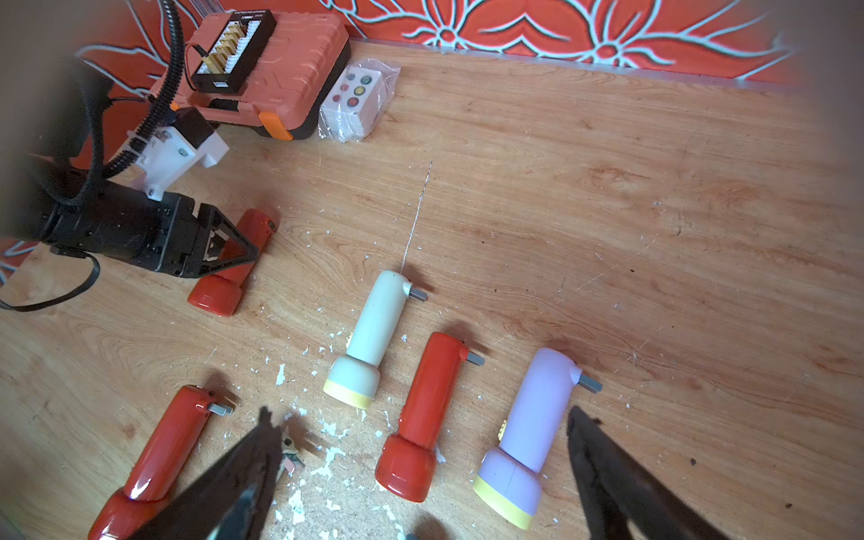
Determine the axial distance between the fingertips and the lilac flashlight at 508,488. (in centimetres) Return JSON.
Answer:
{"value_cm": 6.6}
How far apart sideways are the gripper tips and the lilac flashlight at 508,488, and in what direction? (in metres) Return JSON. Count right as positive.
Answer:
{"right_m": 0.061}
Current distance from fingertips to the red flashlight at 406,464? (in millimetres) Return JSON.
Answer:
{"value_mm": 172}
